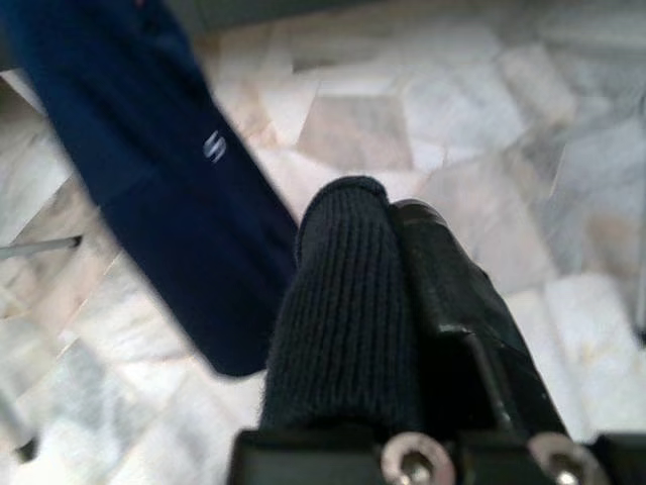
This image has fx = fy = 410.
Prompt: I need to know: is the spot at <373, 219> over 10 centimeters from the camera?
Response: nope

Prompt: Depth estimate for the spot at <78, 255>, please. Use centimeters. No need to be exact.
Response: 96 centimeters

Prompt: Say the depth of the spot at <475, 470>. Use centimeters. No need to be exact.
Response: 6 centimeters

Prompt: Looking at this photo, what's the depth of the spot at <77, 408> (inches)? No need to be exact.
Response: 31 inches

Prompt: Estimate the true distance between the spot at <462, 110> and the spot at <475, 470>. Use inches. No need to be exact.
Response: 41 inches

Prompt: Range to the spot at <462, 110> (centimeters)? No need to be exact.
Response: 99 centimeters

